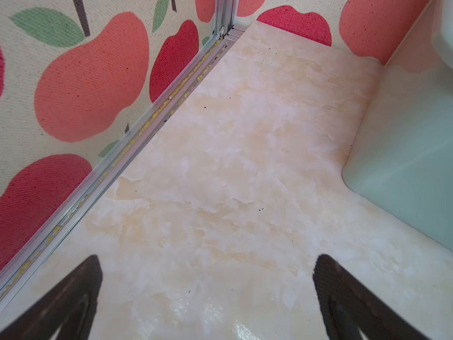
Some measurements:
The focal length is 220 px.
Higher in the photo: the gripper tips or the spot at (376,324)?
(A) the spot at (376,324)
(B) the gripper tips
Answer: B
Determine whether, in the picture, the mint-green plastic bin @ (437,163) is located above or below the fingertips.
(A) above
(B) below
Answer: A
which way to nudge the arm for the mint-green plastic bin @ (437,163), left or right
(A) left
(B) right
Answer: B
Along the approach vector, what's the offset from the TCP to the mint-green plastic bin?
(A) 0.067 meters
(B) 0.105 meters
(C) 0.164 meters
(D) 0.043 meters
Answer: B
